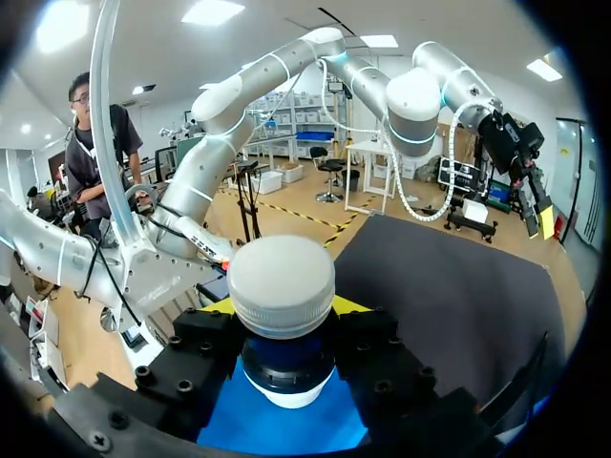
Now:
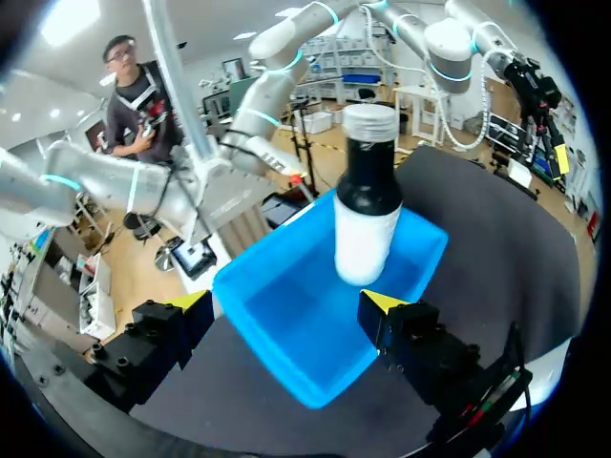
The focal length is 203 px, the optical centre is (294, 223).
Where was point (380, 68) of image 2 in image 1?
[334, 125]
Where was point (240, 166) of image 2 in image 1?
[167, 250]
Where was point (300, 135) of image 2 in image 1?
[247, 197]
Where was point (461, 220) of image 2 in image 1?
[420, 310]
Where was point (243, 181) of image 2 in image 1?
[171, 267]
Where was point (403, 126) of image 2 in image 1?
[354, 183]
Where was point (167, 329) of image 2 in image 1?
on the gripper
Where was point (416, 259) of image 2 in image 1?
hidden
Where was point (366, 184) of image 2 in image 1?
[274, 369]
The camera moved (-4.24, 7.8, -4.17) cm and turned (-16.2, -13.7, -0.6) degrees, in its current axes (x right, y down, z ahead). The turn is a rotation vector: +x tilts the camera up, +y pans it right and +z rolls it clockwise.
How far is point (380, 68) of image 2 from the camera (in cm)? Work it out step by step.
Same point in image 1: (334, 125)
Lens distortion: too large to triangulate
Estimated depth ≈ 277.6 cm
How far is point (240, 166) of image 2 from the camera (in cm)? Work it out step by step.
Same point in image 1: (167, 250)
Lens distortion: too large to triangulate
Estimated depth ≈ 46.7 cm
